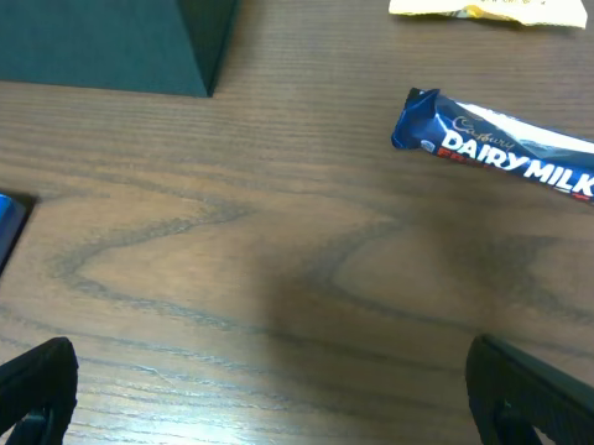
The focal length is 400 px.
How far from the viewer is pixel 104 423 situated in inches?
7.26

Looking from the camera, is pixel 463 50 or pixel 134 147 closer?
pixel 134 147

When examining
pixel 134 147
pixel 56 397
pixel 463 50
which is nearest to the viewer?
pixel 56 397

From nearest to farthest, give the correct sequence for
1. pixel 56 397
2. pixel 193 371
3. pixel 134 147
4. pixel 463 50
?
pixel 56 397 → pixel 193 371 → pixel 134 147 → pixel 463 50

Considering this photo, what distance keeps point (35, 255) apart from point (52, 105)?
0.348ft

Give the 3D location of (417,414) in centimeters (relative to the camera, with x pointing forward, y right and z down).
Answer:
(18.6, 5.4, 8.7)

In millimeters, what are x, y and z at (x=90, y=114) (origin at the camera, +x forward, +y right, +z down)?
(252, -135, -71)

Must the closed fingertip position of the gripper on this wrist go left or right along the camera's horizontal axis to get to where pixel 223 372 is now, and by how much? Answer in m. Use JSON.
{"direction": "left", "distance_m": 0.028}

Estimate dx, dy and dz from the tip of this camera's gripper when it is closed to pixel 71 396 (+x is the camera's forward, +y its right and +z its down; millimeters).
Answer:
(-2, -47, 8)

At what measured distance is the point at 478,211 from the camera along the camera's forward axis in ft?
0.730

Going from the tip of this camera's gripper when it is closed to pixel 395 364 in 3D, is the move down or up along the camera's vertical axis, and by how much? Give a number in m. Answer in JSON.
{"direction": "down", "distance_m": 0.033}

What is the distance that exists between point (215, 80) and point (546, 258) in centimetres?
21.6

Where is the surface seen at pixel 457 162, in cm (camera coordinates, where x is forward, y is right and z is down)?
(23.4, 9.0, -3.4)

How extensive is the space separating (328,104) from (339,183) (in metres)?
0.056

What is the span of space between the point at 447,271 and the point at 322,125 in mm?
109

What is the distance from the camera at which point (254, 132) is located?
9.62 inches

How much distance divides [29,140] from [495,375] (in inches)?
11.06

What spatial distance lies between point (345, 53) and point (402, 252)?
139 millimetres

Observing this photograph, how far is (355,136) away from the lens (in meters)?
0.242

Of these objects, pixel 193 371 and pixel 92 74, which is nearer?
pixel 193 371

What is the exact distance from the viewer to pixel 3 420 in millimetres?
69

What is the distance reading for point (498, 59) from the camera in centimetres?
26.1

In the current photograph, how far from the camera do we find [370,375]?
192 millimetres

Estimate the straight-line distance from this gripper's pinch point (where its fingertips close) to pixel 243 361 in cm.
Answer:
10.7

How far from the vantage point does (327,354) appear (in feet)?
0.642

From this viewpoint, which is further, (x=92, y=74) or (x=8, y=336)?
(x=92, y=74)

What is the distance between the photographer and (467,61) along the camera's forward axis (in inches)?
10.31
